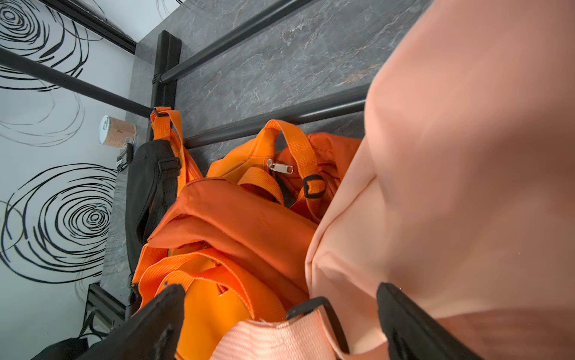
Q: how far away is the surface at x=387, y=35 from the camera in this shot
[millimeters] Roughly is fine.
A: 224
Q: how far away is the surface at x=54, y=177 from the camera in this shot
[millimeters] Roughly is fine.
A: 549
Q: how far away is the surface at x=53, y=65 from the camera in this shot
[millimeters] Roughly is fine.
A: 552
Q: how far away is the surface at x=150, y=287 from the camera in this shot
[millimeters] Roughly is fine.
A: 245
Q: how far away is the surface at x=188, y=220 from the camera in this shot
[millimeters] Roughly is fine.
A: 203
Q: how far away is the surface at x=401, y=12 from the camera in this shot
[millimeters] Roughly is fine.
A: 218
